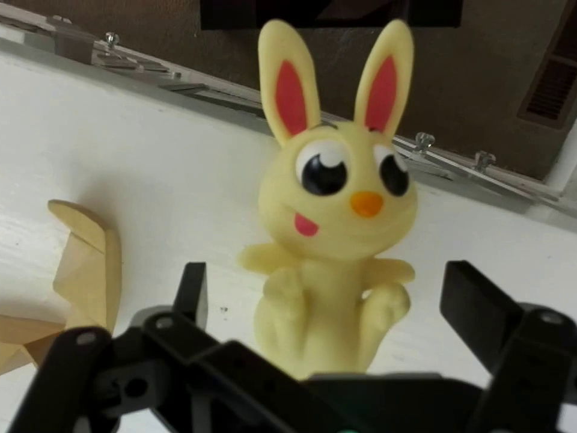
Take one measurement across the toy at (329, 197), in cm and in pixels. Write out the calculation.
Actual span ≈ 5.4 cm
Edges: (259, 194), (418, 202)
Apparent span = √((418 − 259)² + (202 − 194)²) = 159 px
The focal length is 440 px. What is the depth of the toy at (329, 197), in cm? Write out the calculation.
Depth = focal length × actual span / apparent span = 440 × 5.4 / 159 = 14.9 cm
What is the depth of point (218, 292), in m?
0.20
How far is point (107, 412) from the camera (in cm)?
11.1
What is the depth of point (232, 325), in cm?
20.9
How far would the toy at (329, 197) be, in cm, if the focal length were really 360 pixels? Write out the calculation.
Depth = focal length × actual span / apparent span = 360 × 5.4 / 159 = 12.2 cm
